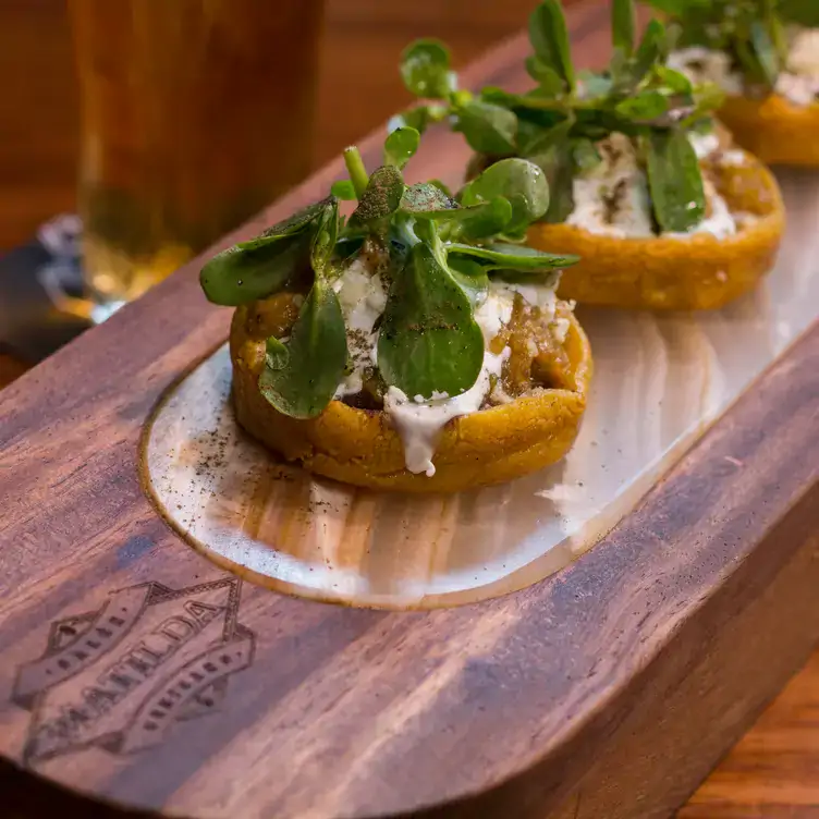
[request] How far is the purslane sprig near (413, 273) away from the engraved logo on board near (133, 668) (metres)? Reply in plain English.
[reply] As the crow flies, the purslane sprig near (413, 273) to the engraved logo on board near (133, 668) is 0.085 m.
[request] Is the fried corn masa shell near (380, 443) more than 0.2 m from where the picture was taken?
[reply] yes
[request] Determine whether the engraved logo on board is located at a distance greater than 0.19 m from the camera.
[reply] yes
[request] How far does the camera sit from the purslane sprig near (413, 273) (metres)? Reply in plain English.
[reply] The purslane sprig near (413, 273) has a depth from the camera of 0.342 m.
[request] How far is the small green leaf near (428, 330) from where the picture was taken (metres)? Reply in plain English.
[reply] Along the camera's viewing axis, the small green leaf near (428, 330) is 0.340 m out.
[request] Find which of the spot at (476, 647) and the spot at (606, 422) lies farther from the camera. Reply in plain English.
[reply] Given the spot at (476, 647) and the spot at (606, 422), the farther one from the lens is the spot at (606, 422).
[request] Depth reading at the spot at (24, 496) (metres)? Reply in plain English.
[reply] The distance between the lens and the spot at (24, 496) is 0.344 m.
